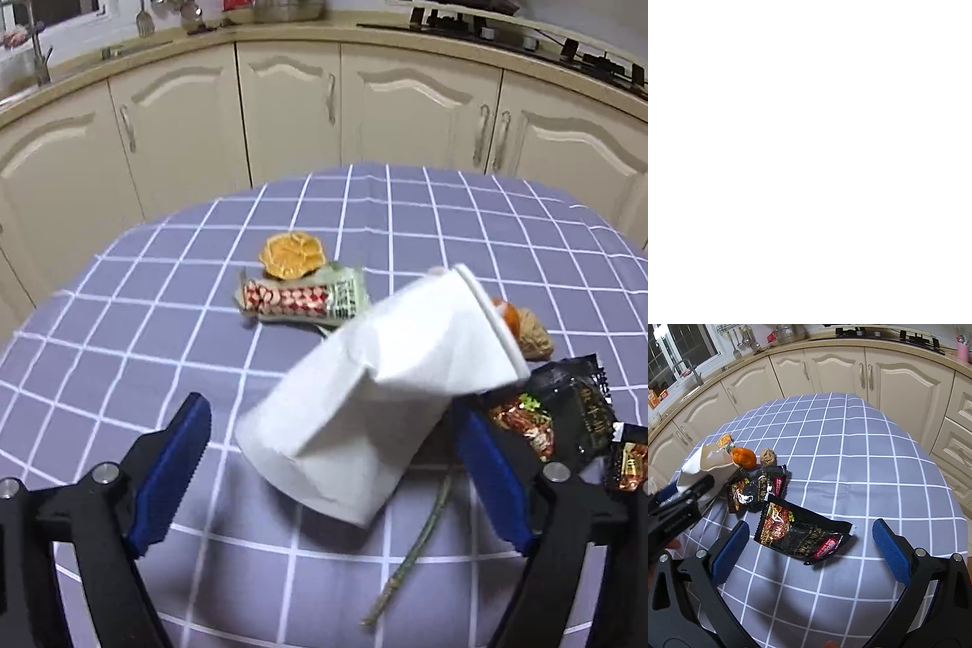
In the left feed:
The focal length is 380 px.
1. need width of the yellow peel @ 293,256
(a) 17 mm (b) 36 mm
b
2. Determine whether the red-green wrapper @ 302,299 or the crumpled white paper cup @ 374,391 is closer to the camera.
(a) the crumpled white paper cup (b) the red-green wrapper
a
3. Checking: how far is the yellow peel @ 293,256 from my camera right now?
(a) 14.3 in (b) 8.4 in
b
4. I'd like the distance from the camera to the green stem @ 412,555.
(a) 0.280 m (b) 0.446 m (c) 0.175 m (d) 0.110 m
d
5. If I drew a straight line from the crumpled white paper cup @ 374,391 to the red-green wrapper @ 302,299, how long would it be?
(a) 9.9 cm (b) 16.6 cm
a
